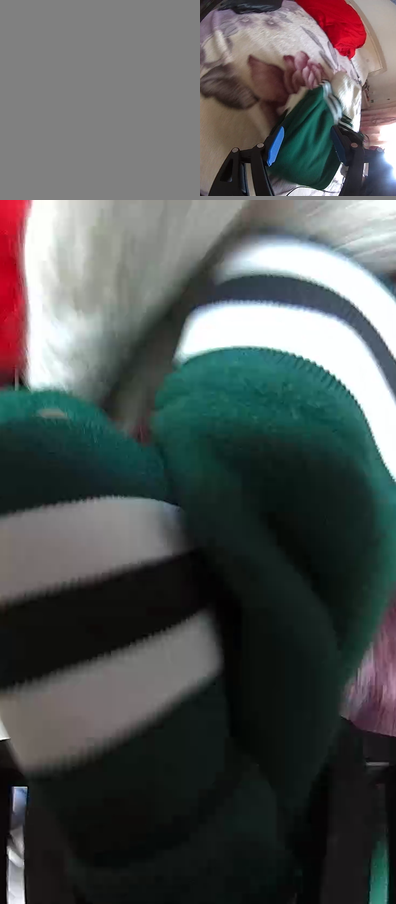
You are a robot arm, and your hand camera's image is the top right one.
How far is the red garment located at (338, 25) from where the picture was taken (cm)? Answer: 58.4
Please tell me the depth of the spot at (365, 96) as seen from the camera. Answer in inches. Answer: 56.3
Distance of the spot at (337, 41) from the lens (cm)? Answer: 65.7
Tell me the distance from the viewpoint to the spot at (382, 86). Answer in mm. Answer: 1340
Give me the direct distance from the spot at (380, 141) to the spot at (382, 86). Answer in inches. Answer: 44.5
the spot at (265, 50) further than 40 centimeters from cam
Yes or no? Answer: No
